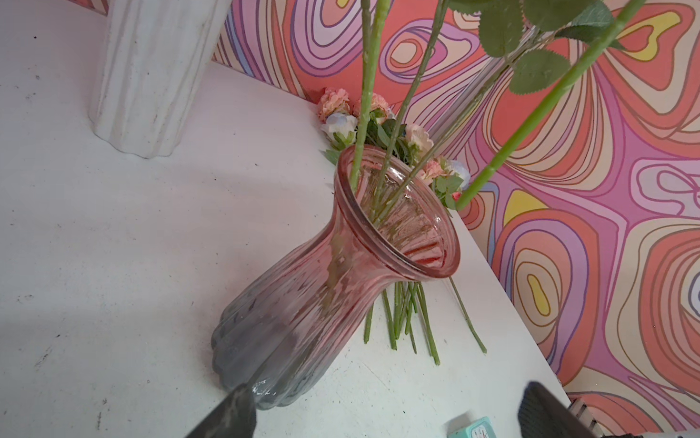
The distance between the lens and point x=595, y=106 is 26 inches.
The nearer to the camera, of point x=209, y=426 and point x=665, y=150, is point x=209, y=426.
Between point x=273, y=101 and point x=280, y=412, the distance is 19 inches.
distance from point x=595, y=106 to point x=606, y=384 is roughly 22 inches
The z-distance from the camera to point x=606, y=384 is 24 inches.
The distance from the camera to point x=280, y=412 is 12 inches.
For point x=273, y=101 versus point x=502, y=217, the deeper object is point x=502, y=217.
